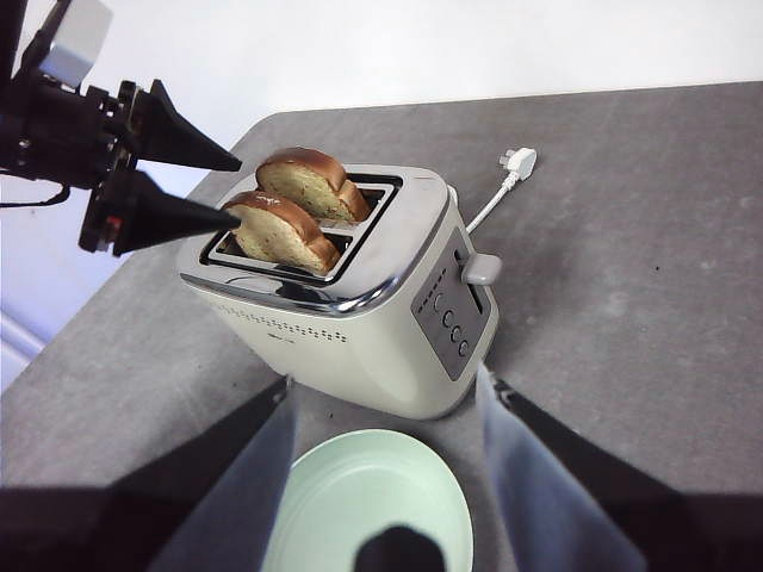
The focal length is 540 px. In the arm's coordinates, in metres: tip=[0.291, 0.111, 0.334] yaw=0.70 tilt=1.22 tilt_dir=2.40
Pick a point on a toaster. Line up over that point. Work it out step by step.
Toaster: pixel (358, 305)
Going straight down, the gripper lands: below the image
Gap right in the image: about -0.070 m
Gap up in the image: about 0.190 m
Image right, in the arm's axes = (cos(yaw), sin(yaw)) = (cos(0.70), sin(0.70)) = (0.765, 0.644)
Image up, in the arm's axes = (-sin(yaw), cos(yaw)) = (-0.644, 0.765)
Move = gap right * image right + gap up * image up = -0.070 * (0.765, 0.644) + 0.190 * (-0.644, 0.765) = (-0.176, 0.100) m
Target = tip + move = (0.291, 0.111) + (-0.176, 0.100) = (0.115, 0.211) m
Distance to move = sqrt((-0.176)^2 + 0.100^2) = 0.202 m
Lined up before moving (within 0.02 m)? 0.202 >= 0.02, so no
